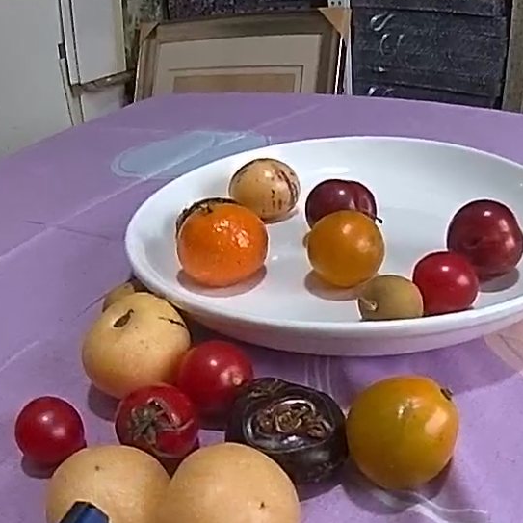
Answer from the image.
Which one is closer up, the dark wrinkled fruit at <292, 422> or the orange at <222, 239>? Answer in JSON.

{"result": "dark wrinkled fruit"}

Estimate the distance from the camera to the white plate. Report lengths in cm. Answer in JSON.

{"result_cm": 40.1}

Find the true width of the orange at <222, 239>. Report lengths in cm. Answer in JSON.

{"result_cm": 4.6}

